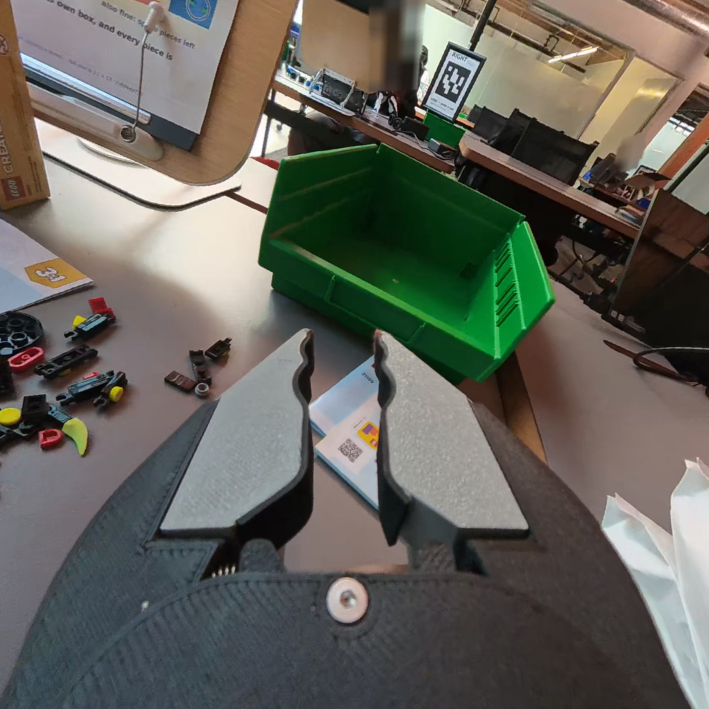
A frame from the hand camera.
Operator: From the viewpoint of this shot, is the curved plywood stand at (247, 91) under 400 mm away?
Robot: Yes
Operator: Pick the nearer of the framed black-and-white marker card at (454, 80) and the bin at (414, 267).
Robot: The bin
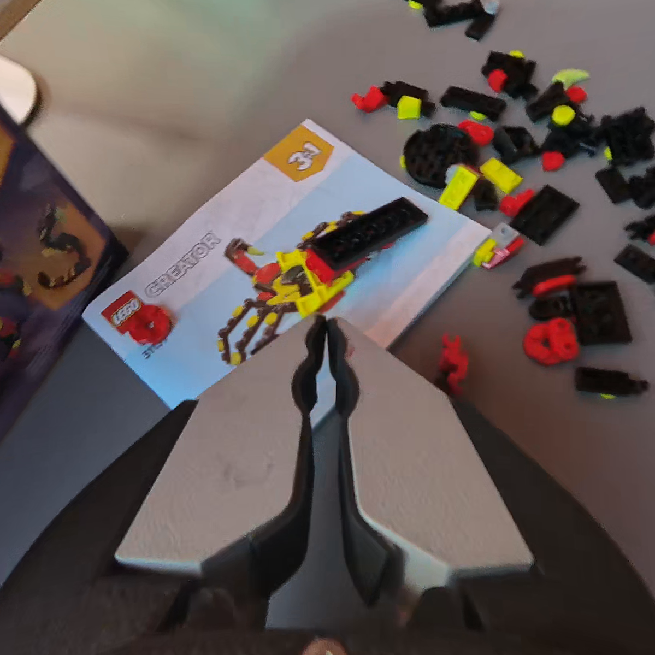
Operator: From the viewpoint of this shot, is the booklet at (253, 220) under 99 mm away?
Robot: No
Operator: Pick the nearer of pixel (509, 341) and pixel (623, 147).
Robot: Pixel (509, 341)
